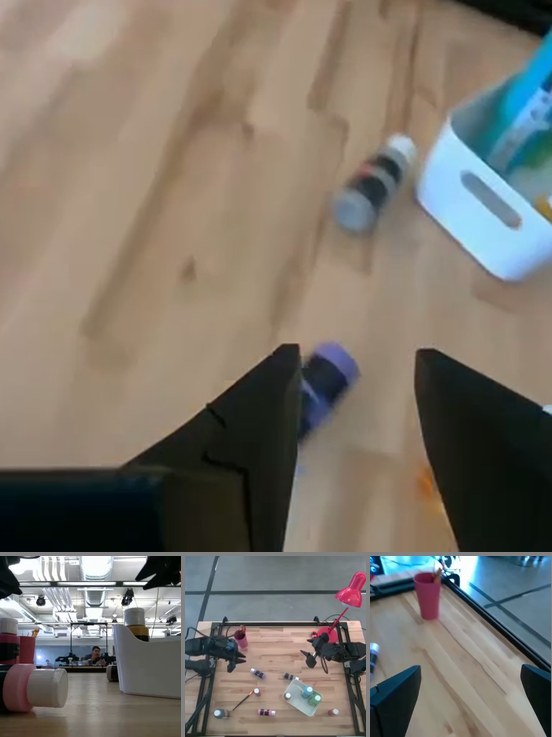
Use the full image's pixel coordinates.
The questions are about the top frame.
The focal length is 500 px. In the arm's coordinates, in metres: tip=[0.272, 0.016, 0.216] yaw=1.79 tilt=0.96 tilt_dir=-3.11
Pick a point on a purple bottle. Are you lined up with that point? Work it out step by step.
Purple bottle: pixel (325, 380)
Where the gripper would land if lowered vertically: (234, 516)
Offset right in the image ≈ 0.044 m
Offset up in the image ≈ 0.072 m
Image right, in the arm's axes = (cos(yaw), sin(yaw)) = (cos(1.79), sin(1.79)) = (-0.217, 0.976)
Image up, in the arm's axes = (-sin(yaw), cos(yaw)) = (-0.976, -0.217)
Move = offset right × image right + offset up × image up = 0.044 × (-0.217, 0.976) + 0.072 × (-0.976, -0.217) = (-0.080, 0.027) m
New position = tip + move = (0.272, 0.016) + (-0.080, 0.027) = (0.192, 0.043) m
Length of the move = √((-0.080)² + 0.027²) = 0.084 m
Lined up (within 0.02 m)? 0.084 ≥ 0.02, so no
